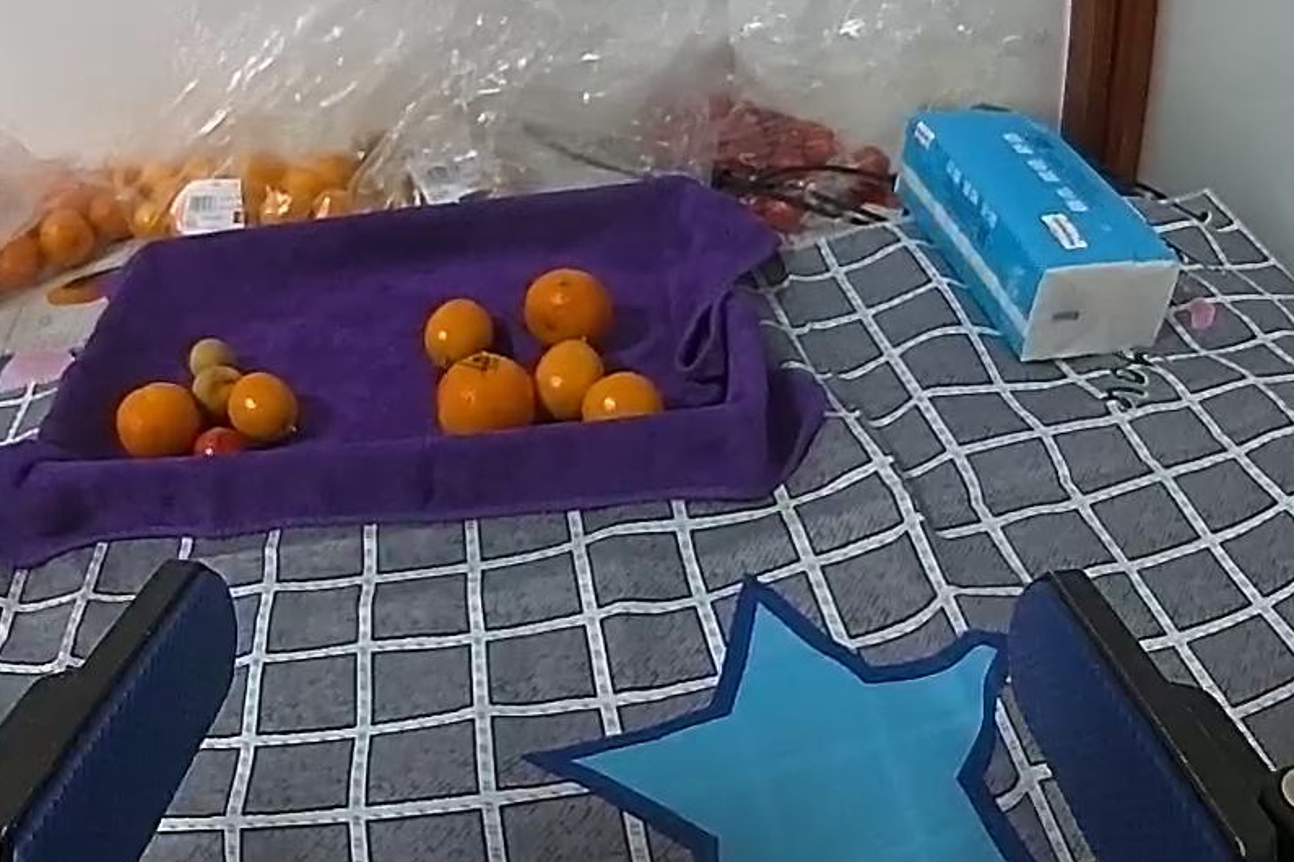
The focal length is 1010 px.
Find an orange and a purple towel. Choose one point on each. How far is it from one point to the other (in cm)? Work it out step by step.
Orange: pixel (483, 391), depth ≈ 41.8 cm
Purple towel: pixel (329, 301), depth ≈ 54.4 cm
Difference across the image ≈ 11.2 cm
Depth difference = 54.4 − 41.8 = 12.6 cm
Distance = √(difference across the image² + depth difference²) = √(11.2² + 12.6²) = 16.9 cm
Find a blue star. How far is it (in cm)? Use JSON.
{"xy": [826, 794], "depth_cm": 28.1}
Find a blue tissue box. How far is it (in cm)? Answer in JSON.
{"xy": [1042, 243], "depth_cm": 42.9}
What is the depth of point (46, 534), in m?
0.383
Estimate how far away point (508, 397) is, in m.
0.420
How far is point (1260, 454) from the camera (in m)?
0.371
